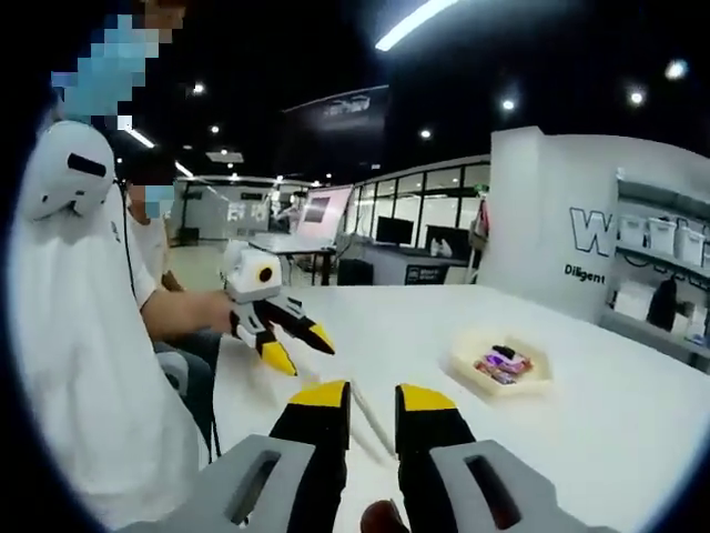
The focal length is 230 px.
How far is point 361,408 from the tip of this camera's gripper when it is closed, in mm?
176

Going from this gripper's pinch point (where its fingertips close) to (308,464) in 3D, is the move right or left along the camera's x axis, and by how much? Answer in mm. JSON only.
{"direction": "left", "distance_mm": 27}

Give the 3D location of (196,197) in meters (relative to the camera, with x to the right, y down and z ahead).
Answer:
(-3.946, -1.850, 4.090)

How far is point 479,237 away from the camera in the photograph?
267.0cm

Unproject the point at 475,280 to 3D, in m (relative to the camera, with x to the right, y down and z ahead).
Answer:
(1.386, 0.035, 2.844)

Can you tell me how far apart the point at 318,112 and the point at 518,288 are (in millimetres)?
2675

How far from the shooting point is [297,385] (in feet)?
0.948

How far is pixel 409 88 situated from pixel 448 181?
2271 mm

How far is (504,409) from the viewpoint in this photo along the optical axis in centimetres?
26.0

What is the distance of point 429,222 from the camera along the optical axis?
183.01 inches

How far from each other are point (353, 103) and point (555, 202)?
265.1 cm

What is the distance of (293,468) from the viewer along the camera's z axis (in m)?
0.044

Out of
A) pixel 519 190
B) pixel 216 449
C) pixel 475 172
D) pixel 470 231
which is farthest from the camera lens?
pixel 475 172

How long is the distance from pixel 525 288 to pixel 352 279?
220.7cm

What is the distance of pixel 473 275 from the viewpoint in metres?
2.797

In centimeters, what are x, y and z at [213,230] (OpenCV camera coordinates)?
(-350.6, -106.8, 438.7)

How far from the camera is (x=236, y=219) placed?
4.545 metres

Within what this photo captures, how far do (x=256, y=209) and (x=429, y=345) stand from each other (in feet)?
17.200

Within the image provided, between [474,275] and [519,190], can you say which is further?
[474,275]

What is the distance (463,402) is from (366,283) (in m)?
2.798

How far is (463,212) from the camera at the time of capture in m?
3.914

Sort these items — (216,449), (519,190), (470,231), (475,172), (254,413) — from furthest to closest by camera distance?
(475,172), (470,231), (519,190), (254,413), (216,449)

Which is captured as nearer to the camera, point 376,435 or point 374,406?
point 376,435

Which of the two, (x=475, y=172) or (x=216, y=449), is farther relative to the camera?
(x=475, y=172)

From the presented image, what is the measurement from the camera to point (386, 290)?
0.879 metres

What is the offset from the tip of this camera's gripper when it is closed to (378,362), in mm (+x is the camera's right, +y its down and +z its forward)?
(6, 89, 255)

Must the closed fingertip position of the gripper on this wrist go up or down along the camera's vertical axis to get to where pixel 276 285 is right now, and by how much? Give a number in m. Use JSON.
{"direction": "up", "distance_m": 0.043}
